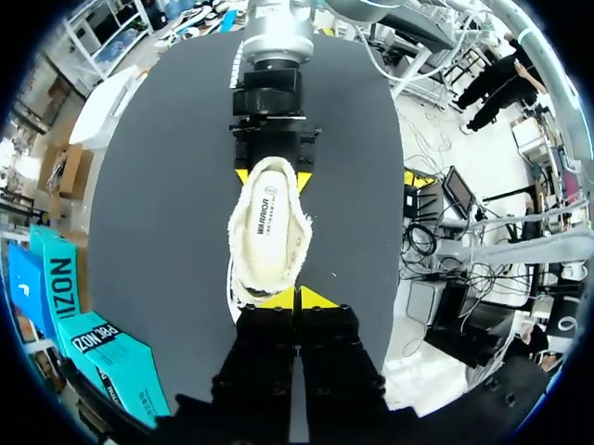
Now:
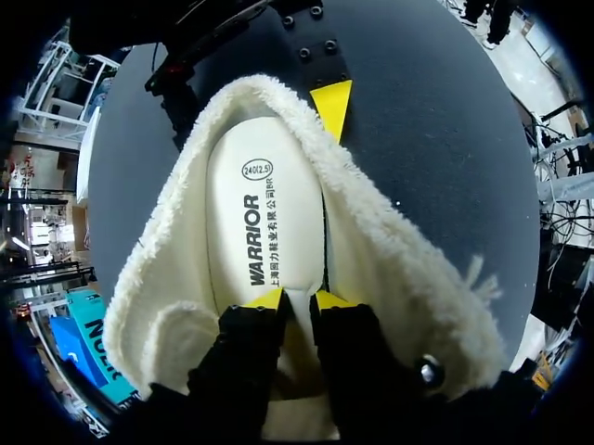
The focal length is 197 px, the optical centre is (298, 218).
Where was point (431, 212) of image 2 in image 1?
[327, 224]
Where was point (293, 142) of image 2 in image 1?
[284, 185]
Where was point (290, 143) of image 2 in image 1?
[283, 185]
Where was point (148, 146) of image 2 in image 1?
[199, 146]
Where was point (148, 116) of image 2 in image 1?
[201, 125]
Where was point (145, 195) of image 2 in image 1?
[190, 175]
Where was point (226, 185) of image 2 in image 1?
[256, 192]
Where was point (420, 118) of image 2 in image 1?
[335, 187]
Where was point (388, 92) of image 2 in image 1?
[326, 173]
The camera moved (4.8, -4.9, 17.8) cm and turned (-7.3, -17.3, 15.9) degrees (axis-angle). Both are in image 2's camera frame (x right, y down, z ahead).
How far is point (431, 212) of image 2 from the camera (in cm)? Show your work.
Same point in image 1: (327, 224)
Lens distortion: too large to triangulate
Depth by eye ≈ 9.8 cm
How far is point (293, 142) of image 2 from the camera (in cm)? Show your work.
Same point in image 1: (284, 185)
Lens distortion: small
Without the rotation = (284, 185) rotated by (7.3, 17.3, -15.9) degrees = (331, 155)
Parallax in x = 331 - 293 = 38 px
Pixels from centre = 331 - 298 = 33 px
Depth = (focal length · move right - pixels from centre · move ahead) / parallax = (197 · 4.8 - 33 · 17.8) / 38 = (945.6 - 587.4) / 38 = 358.2 / 38 = 9.4 cm
